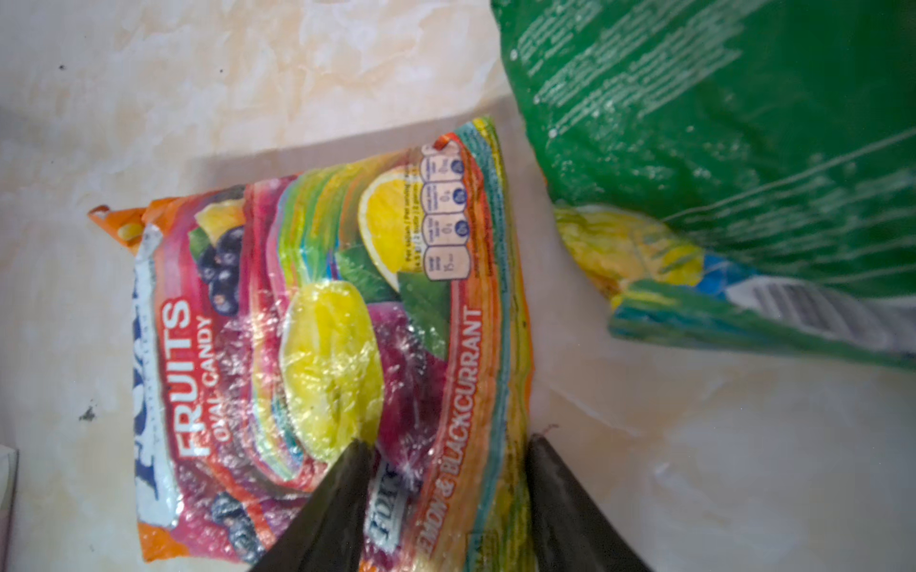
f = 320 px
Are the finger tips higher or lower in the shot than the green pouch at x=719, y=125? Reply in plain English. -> The finger tips are lower in the shot.
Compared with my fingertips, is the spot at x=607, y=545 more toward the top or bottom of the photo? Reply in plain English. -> The spot at x=607, y=545 is closer to the bottom edge than the fingertips.
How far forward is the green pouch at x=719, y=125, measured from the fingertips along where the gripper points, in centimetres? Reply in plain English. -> Looking down the gripper's axis, the fingertips are behind the green pouch at x=719, y=125 by 0.8 cm.
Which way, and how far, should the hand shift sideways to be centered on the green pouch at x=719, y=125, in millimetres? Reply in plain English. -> Taken left-right from the claw, the green pouch at x=719, y=125 is located 54 mm to the right.
